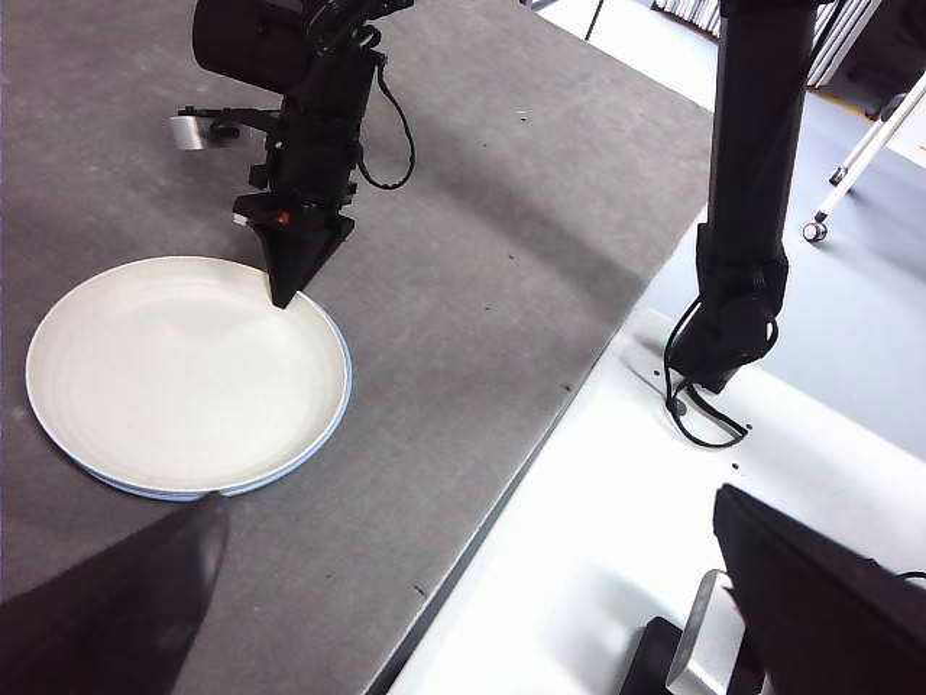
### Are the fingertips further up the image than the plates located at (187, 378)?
no

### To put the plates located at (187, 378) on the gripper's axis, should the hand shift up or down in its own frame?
down

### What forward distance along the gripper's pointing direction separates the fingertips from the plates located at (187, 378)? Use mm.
approximately 341 millimeters

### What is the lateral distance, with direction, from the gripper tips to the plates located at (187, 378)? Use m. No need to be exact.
0.21 meters to the left

